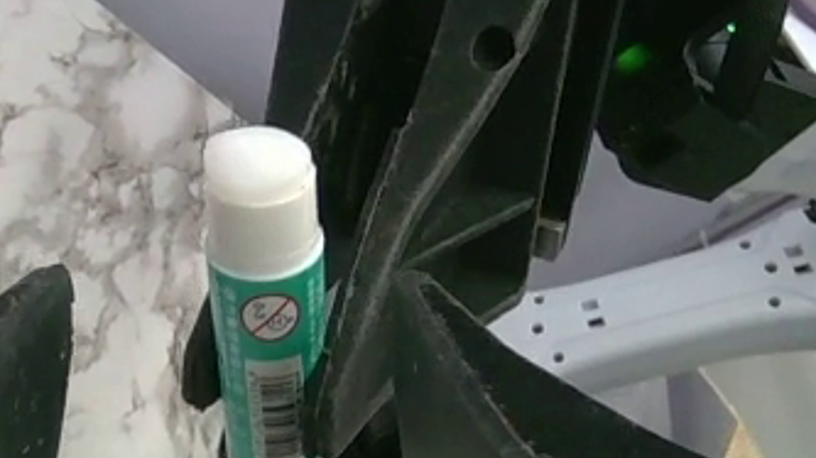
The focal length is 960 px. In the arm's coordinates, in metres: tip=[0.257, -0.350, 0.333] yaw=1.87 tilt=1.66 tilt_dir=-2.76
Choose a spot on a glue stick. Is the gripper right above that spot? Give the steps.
Glue stick: at (270, 331)
Where the gripper would land: (229, 292)
Offset right in the picture ≈ 0.012 m
Offset up in the picture ≈ 0.001 m
Picture right, in the arm's axes = (cos(yaw), sin(yaw)) = (cos(1.87), sin(1.87)) = (-0.295, 0.956)
Picture up, in the arm's axes = (-sin(yaw), cos(yaw)) = (-0.956, -0.295)
Move = offset right × picture right + offset up × picture up = 0.012 × (-0.295, 0.956) + 0.001 × (-0.956, -0.295) = (-0.004, 0.011) m
Target = tip + move = (0.257, -0.350) + (-0.004, 0.011) = (0.253, -0.339) m
Length of the move = √((-0.004)² + 0.011²) = 0.012 m
Lined up (within 0.02 m)? 0.012 < 0.02, so yes
